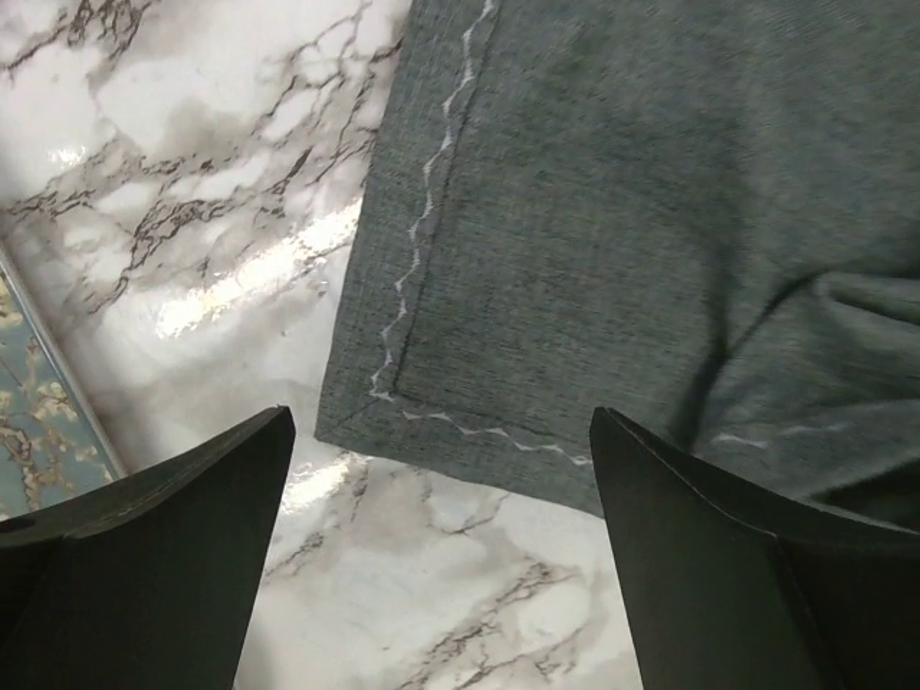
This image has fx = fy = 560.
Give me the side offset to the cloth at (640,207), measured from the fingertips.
7.0 cm right.

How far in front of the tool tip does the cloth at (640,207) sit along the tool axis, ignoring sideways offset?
8.8 cm.

